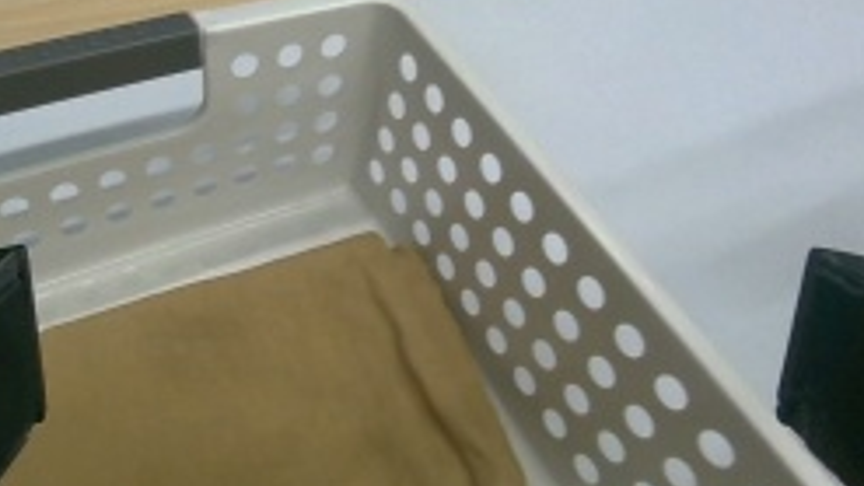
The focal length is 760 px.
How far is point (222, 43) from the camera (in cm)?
21.9
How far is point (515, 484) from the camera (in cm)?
20.9
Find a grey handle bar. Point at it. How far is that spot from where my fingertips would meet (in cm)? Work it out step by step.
Where the fingertips would meet: pixel (407, 274), depth ≈ 11.4 cm
Grey handle bar: pixel (50, 71), depth ≈ 19.8 cm
Forward = object depth − fingertip depth = 19.8 − 11.4 = 8.4 cm
Right of the fingertips ≈ -8.6 cm
Down from the fingertips ≈ -4.7 cm
Straight-line distance = √(forward² + right² + down²) = √(8.4² + (-8.6)² + (-4.7)²) = 12.9 cm
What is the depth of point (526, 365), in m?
0.22
